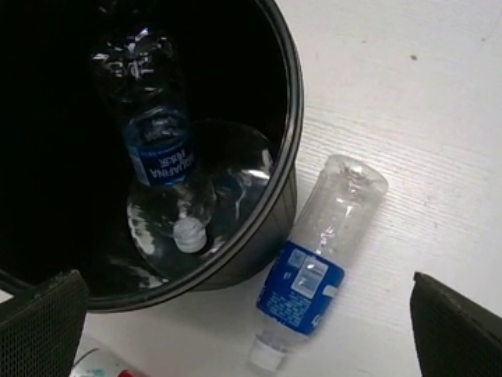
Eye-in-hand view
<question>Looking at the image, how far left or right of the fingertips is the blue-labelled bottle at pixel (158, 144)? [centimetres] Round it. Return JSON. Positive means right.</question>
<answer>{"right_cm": -8}</answer>
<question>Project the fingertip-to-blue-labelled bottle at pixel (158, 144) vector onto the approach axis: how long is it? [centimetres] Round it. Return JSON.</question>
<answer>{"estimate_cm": 24}</answer>
